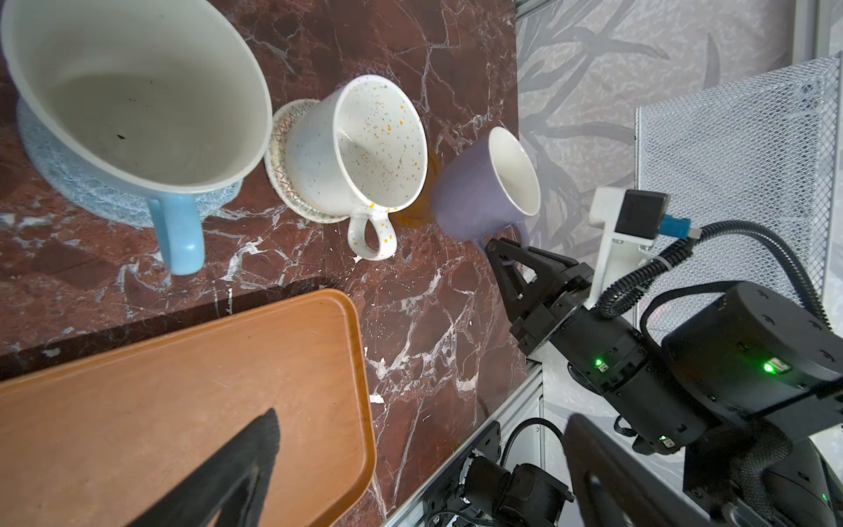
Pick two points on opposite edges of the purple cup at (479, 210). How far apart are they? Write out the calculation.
Real size ≈ 11.4 cm
Edge pixels: (448, 235), (533, 169)
Size in pixels = √((533 - 448)² + (235 - 169)²) = 108 px
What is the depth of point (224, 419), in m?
0.235
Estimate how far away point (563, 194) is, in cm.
62.0
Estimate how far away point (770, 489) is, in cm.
17.7
